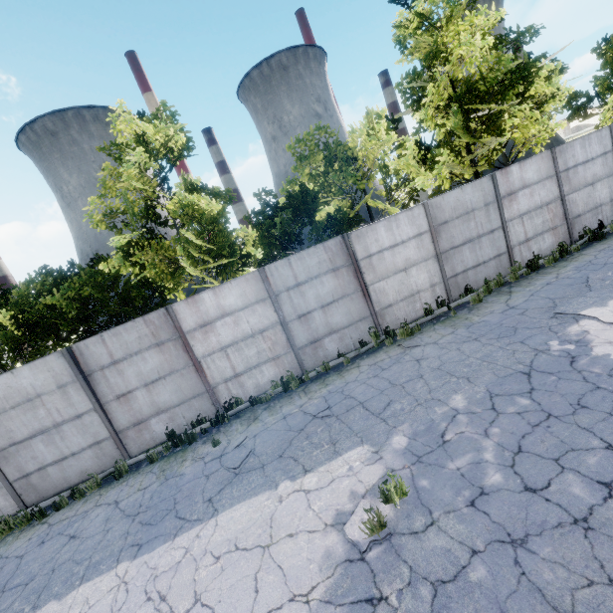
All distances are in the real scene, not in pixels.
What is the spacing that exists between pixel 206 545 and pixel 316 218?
14.2 meters

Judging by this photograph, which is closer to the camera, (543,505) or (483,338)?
(543,505)

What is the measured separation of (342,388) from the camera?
862 centimetres

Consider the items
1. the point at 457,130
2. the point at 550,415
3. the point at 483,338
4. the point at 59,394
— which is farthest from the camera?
the point at 457,130

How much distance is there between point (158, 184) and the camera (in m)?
10.6

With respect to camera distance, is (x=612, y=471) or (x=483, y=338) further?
(x=483, y=338)

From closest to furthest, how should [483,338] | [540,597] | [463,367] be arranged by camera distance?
1. [540,597]
2. [463,367]
3. [483,338]

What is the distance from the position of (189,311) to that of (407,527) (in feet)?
25.2

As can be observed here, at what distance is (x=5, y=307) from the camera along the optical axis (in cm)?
1218

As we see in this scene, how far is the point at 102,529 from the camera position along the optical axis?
6.87 metres

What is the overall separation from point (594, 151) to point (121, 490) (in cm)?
1936

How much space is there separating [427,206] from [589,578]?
376 inches

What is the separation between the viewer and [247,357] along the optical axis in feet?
32.8

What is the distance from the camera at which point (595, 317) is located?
23.3ft

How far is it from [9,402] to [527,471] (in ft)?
38.8

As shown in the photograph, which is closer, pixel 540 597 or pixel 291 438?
pixel 540 597

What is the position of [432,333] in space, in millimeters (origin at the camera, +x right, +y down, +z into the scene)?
(3850, 838, 9686)

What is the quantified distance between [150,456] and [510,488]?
8.58m

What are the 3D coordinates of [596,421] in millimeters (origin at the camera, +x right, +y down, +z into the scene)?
(4331, 1716, 4699)

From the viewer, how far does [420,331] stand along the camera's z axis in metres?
10.1

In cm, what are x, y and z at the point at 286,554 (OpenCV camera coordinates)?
(-30, 361, 463)

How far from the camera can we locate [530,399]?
221 inches

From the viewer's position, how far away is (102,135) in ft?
218
